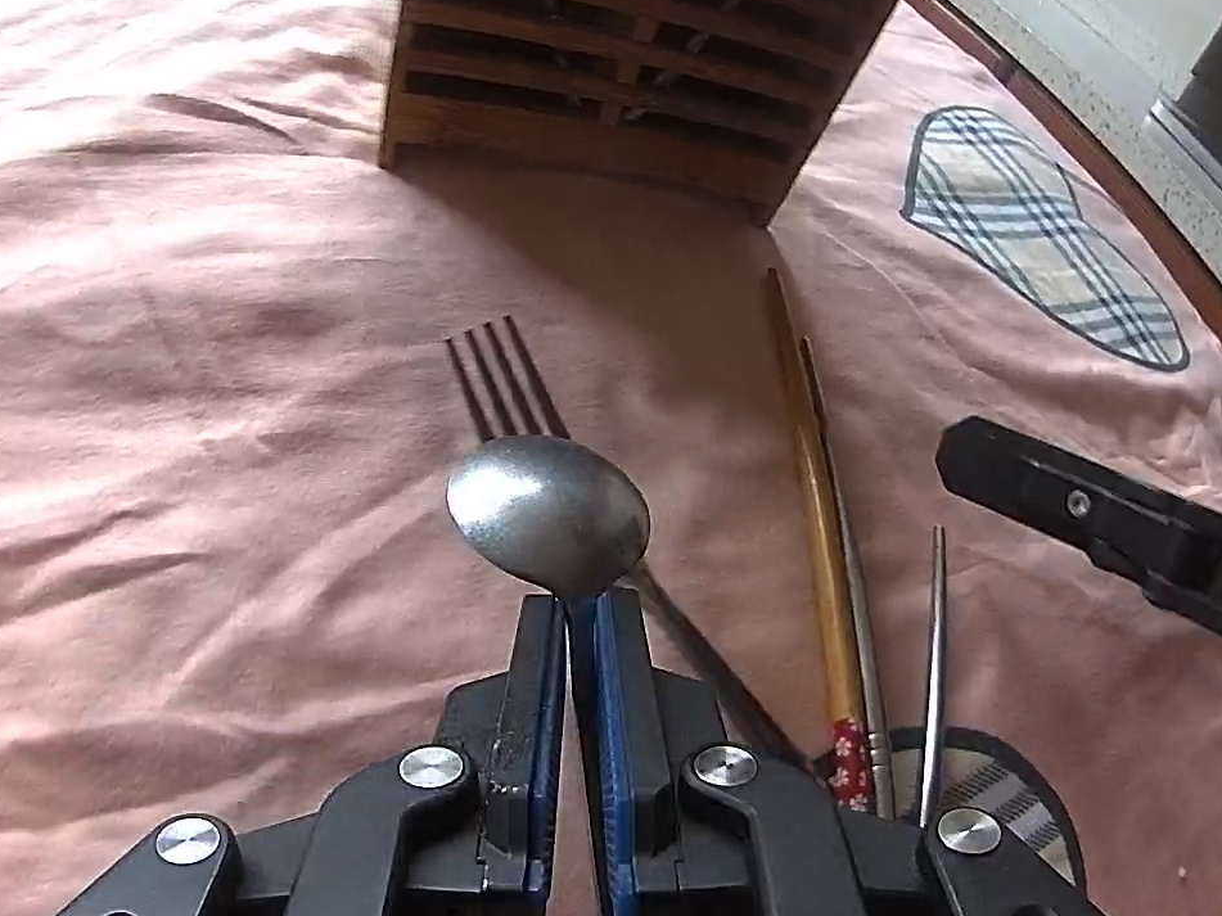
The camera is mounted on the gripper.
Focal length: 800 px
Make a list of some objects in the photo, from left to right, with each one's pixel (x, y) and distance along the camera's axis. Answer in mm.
metal fork: [504, 391], 190 mm
wooden chopstick: [851, 784], 147 mm

